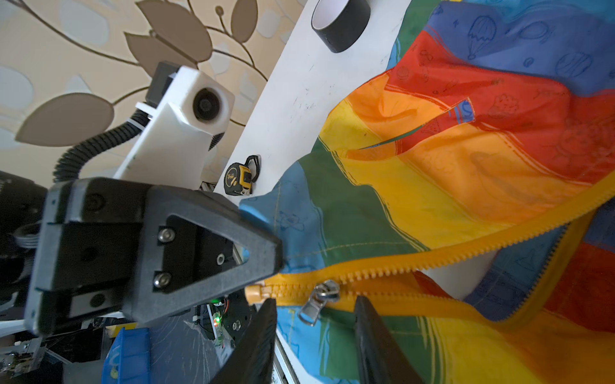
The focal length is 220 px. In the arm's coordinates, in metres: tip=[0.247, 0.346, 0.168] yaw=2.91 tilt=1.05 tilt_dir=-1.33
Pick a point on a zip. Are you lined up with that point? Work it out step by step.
Zip: at (382, 272)
Spot straight below the gripper: (312, 309)
Error right in the picture ≈ 0.023 m
Error up in the picture ≈ 0.014 m
Picture right, in the arm's axes = (cos(yaw), sin(yaw)) = (cos(2.91), sin(2.91)) = (-0.973, 0.230)
Picture up, in the arm's axes = (-sin(yaw), cos(yaw)) = (-0.230, -0.973)
Move = error right × picture right + error up × picture up = 0.023 × (-0.973, 0.230) + 0.014 × (-0.230, -0.973) = (-0.026, -0.008) m
Target = tip + move = (0.247, 0.346) + (-0.026, -0.008) = (0.221, 0.338) m
Length of the move = √((-0.026)² + (-0.008)²) = 0.027 m
Lined up (within 0.02 m)? 0.027 ≥ 0.02, so no
